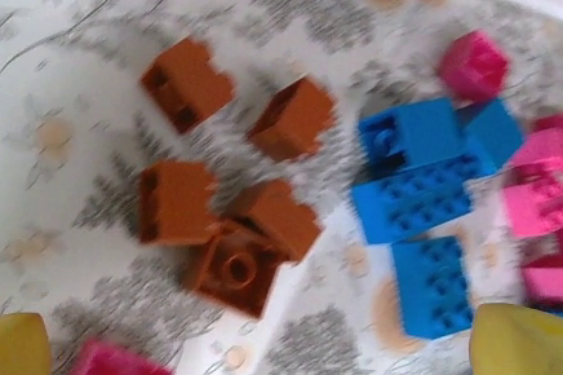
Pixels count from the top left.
> If the wrist camera were remounted upside down, on which side of the gripper would the magenta-pink lego at <553, 149> show up in its photos, right or left?
Left
> If a detector's box for the orange-brown brick at <298, 115> landed squarely on the magenta-pink lego at <553, 149>, is the box displaced to the left or right of where it belongs?
Right
> For someone looking through this camera's viewfinder, is the pink lego at <473, 70> on their left or right?
Right
> To crop this photo so the orange-brown brick at <298, 115> is cut out but the pink lego at <473, 70> stays in, which side should be trimmed: left or right?
Left
